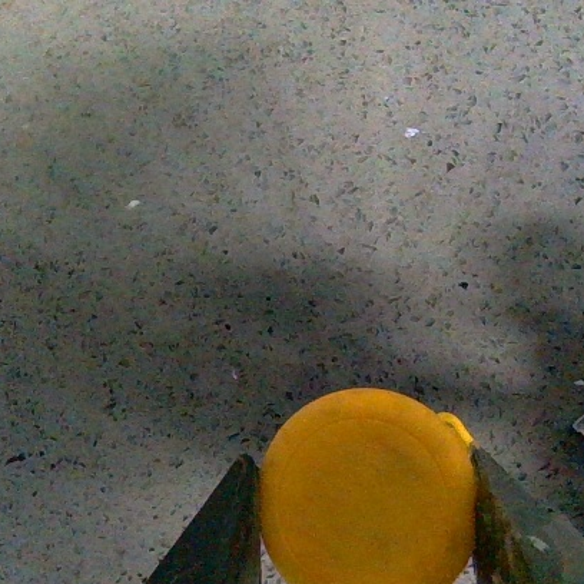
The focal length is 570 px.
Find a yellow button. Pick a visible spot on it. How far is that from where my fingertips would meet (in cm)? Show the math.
Where the fingertips would meet: at (357, 472), depth: about 10.2 cm
Yellow button: at (367, 475), depth: about 8.8 cm
Forward = object depth - fingertip depth = 8.8 - 10.2 = -1.4 cm
Right of the fingertips: about 0.0 cm
Down from the fingertips: about -0.2 cm
Total distance = sqrt(forward^2 + right^2 + down^2) = sqrt((-1.4)^2 + 0.0^2 + (-0.2)^2) = 1.4 cm
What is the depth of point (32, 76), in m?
0.215
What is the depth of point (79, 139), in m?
0.205
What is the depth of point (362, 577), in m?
0.086
